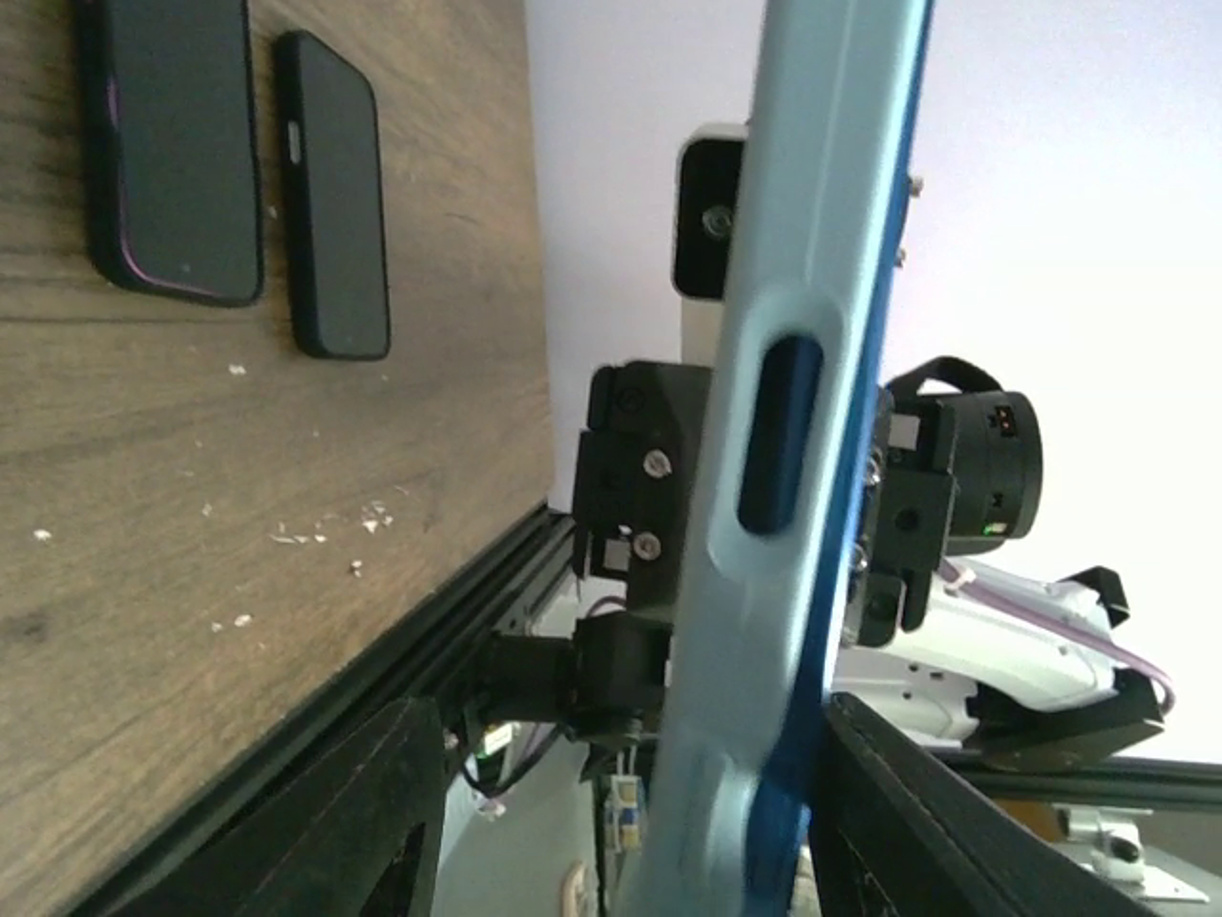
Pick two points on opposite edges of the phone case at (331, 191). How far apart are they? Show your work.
Actual size ≈ 15.2 cm
Endpoints: (321, 40), (344, 359)
Size in pixels = √((344 - 321)² + (359 - 40)²) = 320 px
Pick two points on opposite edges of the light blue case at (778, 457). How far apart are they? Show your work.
Actual size ≈ 1.5 cm
Endpoints: (703, 445), (860, 471)
Size in pixels = √((860 - 703)² + (471 - 445)²) = 159 px
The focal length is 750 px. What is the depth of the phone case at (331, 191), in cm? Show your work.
Distance = focal length · actual size / size in pixels = 750 · 15.2 / 320 = 35.6 cm
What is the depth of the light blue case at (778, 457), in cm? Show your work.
Distance = focal length · actual size / size in pixels = 750 · 1.5 / 159 = 7.1 cm
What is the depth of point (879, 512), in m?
0.204
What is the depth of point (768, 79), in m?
0.066
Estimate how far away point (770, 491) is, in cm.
6.9
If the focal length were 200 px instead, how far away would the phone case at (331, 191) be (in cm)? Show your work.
Distance = focal length · actual size / size in pixels = 200 · 15.2 / 320 = 9.5 cm
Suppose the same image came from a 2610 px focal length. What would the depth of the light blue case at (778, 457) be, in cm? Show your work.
Distance = focal length · actual size / size in pixels = 2610 · 1.5 / 159 = 24.6 cm
